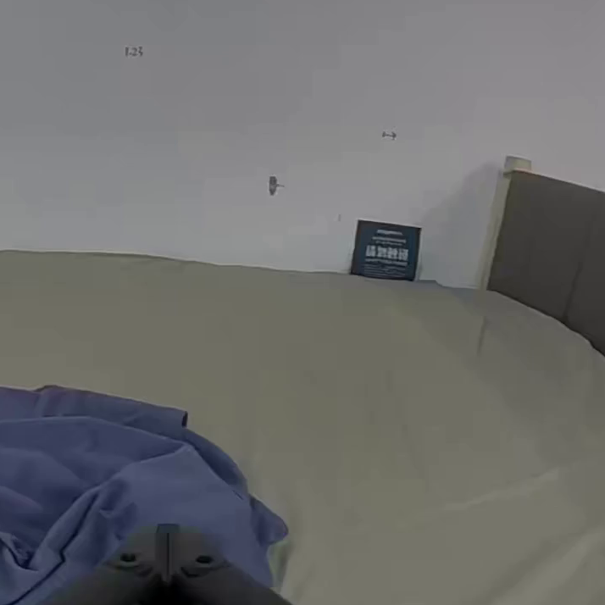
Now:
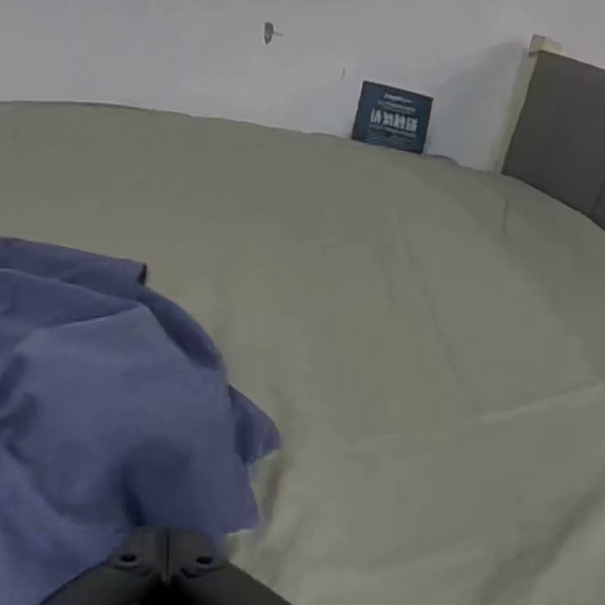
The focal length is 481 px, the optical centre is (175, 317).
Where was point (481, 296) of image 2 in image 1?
[451, 412]
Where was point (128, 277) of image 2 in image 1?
[174, 421]
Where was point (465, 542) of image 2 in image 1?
[424, 594]
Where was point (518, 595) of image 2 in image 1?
out of view
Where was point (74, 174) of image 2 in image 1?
[120, 329]
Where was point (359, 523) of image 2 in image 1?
[345, 583]
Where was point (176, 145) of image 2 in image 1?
[199, 296]
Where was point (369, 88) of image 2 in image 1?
[363, 226]
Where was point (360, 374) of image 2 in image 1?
[347, 484]
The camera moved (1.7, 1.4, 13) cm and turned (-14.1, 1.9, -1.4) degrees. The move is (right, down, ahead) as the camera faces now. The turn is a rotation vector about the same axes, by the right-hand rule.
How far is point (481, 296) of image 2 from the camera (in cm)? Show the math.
Match in image 1: (451, 412)
Lens distortion: too large to triangulate
Depth ≈ 40.4 cm
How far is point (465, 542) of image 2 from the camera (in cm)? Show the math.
Match in image 1: (424, 594)
Lens distortion: too large to triangulate
Depth ≈ 20.9 cm
